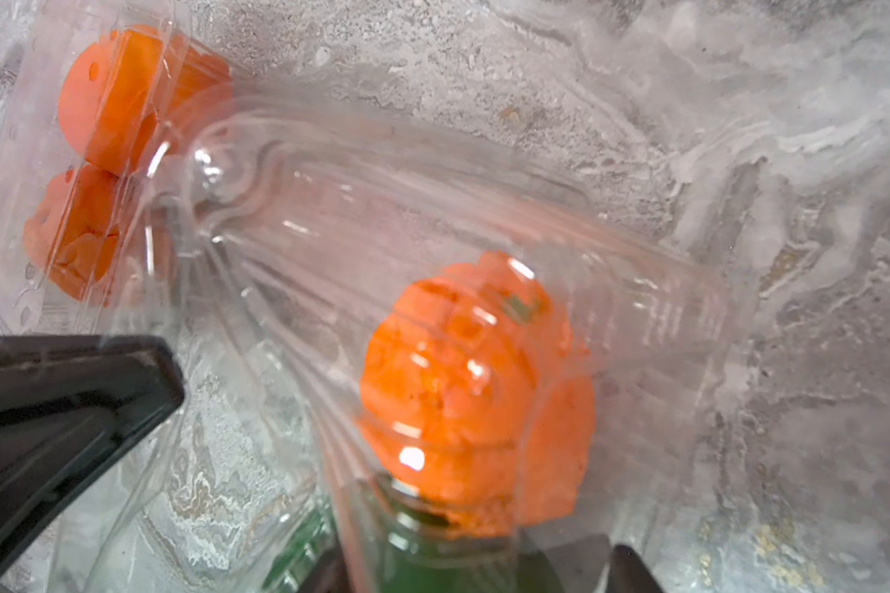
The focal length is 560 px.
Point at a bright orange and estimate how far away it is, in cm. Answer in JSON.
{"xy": [73, 229], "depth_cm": 25.8}
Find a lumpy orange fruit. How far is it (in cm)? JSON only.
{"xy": [106, 114], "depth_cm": 24.9}
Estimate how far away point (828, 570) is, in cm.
14.5
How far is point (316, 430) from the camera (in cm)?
25.1
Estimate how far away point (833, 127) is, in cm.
15.8
